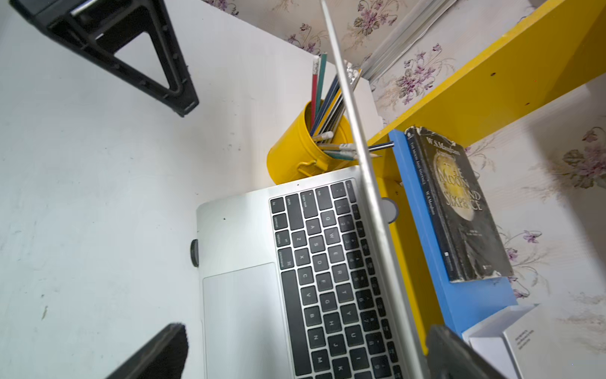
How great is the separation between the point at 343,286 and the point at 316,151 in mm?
156

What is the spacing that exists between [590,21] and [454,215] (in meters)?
0.237

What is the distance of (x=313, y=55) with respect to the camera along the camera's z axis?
2.024ft

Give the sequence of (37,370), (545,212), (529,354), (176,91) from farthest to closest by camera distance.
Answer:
(545,212)
(529,354)
(37,370)
(176,91)

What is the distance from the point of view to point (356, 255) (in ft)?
0.877

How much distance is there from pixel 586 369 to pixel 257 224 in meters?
0.521

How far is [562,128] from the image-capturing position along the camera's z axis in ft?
1.391

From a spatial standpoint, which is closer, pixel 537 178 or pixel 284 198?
pixel 284 198

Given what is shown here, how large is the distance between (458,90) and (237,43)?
0.387m

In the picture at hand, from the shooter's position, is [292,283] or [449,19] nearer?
[292,283]

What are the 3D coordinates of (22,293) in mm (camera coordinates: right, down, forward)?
(-240, 83, 210)

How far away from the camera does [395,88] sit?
685mm

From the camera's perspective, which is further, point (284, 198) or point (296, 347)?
point (284, 198)

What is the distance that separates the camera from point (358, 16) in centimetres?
61.2

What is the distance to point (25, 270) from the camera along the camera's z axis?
0.709 feet

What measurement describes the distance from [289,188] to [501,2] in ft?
1.902

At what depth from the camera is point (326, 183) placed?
0.971ft

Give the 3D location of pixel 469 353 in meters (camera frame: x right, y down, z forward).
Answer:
(0.051, 0.047, 0.076)

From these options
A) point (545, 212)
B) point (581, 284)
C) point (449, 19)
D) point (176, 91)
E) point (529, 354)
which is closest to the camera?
point (176, 91)

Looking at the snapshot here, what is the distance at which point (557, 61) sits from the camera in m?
0.320

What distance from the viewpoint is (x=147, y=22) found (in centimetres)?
15.5

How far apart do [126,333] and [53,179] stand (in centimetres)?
16.1

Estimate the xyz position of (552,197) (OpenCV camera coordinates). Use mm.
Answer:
(416, 14, 423)
